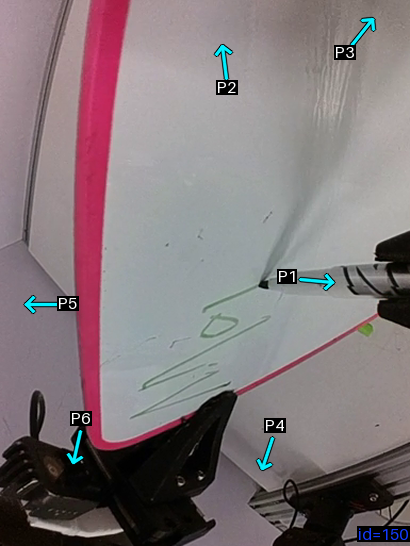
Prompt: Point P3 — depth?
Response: approx. 8.0 centimeters

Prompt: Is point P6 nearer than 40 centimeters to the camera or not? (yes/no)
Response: yes

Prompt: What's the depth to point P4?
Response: approx. 58.5 centimeters

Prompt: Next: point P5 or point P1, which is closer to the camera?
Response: point P1

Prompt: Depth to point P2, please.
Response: approx. 6.5 centimeters

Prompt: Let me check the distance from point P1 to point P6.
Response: approx. 15.8 centimeters

